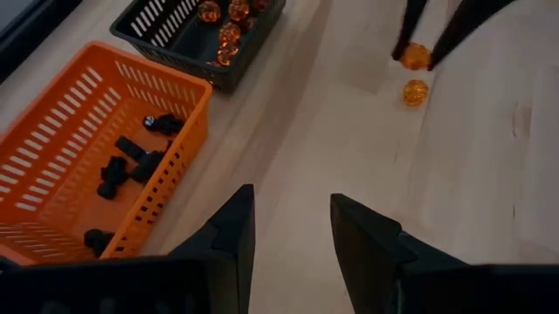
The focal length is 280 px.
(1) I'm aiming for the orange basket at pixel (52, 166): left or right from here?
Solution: left
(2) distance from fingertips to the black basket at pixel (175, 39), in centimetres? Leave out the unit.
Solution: 26.2
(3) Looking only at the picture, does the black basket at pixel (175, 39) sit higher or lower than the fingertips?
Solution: higher
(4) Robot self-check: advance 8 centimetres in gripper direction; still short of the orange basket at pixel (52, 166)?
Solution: yes
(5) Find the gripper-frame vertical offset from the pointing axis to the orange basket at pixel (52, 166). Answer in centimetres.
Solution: 2.5 down
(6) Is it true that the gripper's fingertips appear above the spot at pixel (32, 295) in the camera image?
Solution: yes
